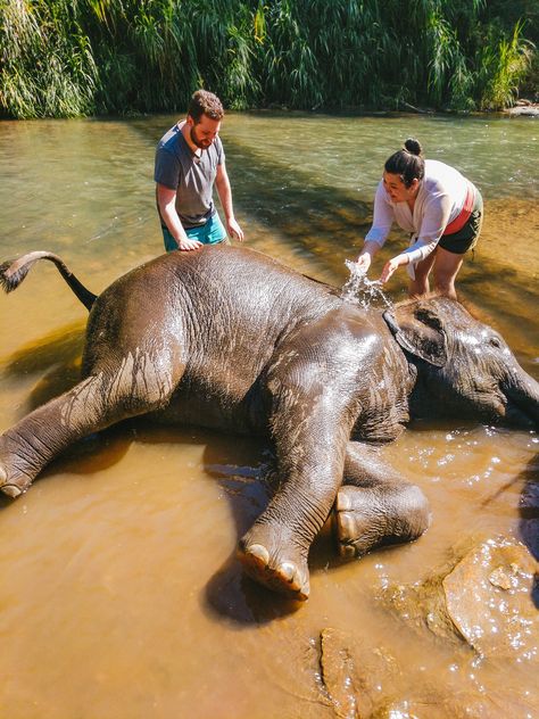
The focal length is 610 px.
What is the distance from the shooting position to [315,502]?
9.16ft

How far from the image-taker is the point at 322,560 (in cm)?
281

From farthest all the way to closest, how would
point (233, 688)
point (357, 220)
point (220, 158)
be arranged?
point (357, 220)
point (220, 158)
point (233, 688)

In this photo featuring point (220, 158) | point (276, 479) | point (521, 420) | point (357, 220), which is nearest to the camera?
point (276, 479)

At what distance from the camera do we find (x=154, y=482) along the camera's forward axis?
3256mm

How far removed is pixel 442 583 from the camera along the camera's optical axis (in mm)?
2635

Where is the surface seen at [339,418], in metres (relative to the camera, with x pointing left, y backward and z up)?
(-0.36, -3.13, -0.30)

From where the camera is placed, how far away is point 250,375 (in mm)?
3510

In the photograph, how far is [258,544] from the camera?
8.34 feet

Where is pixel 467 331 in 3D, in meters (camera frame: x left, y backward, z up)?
(-1.20, -3.72, 0.17)

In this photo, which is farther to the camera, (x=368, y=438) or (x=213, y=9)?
(x=213, y=9)

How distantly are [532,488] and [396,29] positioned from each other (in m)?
18.9

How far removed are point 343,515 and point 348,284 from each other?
2.65 meters

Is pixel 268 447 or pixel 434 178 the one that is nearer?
pixel 268 447

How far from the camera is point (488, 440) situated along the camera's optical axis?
3.65m

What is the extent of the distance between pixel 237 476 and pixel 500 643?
1.49 meters

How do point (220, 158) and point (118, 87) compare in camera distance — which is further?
point (118, 87)

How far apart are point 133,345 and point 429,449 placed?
179 centimetres

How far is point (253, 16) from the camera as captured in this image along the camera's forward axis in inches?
677

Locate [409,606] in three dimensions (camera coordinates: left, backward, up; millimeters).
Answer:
(-583, -2551, -1027)

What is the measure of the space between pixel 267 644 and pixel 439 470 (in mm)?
1482

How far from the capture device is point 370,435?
3416mm

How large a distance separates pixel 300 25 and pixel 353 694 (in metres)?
18.8
